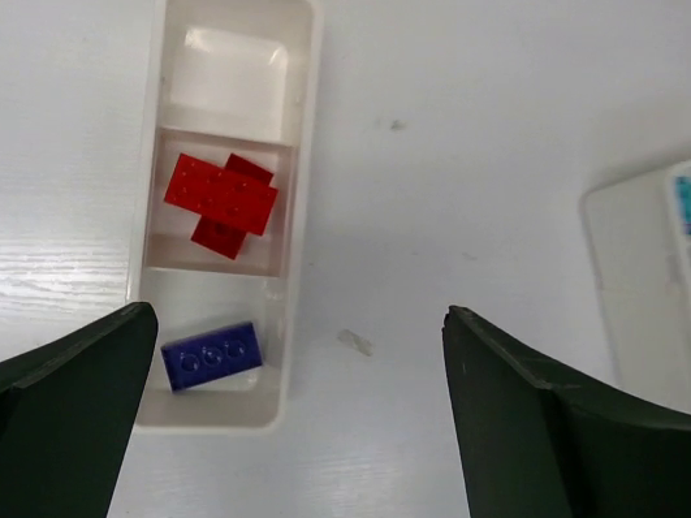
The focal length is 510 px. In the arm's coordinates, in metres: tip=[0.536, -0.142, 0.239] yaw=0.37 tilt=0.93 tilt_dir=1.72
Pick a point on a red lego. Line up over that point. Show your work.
Red lego: at (228, 197)
Going straight down, the gripper lands at: (219, 288)
Error right in the picture ≈ 0.000 m
Error up in the picture ≈ 0.058 m
Picture right, in the arm's axes = (cos(yaw), sin(yaw)) = (cos(0.37), sin(0.37)) = (0.932, 0.362)
Picture up, in the arm's axes = (-sin(yaw), cos(yaw)) = (-0.362, 0.932)
Move = error right × picture right + error up × picture up = 0.000 × (0.932, 0.362) + 0.058 × (-0.362, 0.932) = (-0.021, 0.054) m
New position = tip + move = (0.536, -0.142) + (-0.021, 0.054) = (0.515, -0.088) m
Distance to move = √((-0.021)² + 0.054²) = 0.058 m
Already lined up (within 0.02 m)? 0.058 ≥ 0.02, so no
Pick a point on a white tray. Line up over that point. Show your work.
White tray: at (234, 60)
Going straight down, the gripper lands at: (219, 288)
Error right in the picture ≈ 0.009 m
Error up in the picture ≈ 0.159 m
Picture right, in the arm's axes = (cos(yaw), sin(yaw)) = (cos(0.37), sin(0.37)) = (0.932, 0.362)
Picture up, in the arm's axes = (-sin(yaw), cos(yaw)) = (-0.362, 0.932)
Move = error right × picture right + error up × picture up = 0.009 × (0.932, 0.362) + 0.159 × (-0.362, 0.932) = (-0.049, 0.151) m
New position = tip + move = (0.536, -0.142) + (-0.049, 0.151) = (0.487, 0.009) m
Distance to move = √((-0.049)² + 0.151²) = 0.159 m
Already lined up (within 0.02 m)? 0.159 ≥ 0.02, so no
